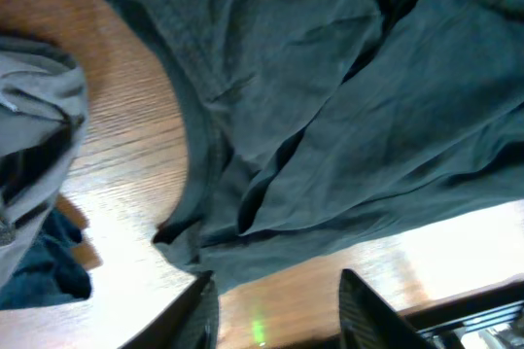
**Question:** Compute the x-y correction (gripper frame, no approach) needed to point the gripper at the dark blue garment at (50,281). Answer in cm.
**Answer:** The sideways and vertical offset from the gripper's axis to the dark blue garment at (50,281) is 16.1 cm left and 9.1 cm down.

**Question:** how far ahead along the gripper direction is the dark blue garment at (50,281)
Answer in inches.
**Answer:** That'd be 3.6 in.

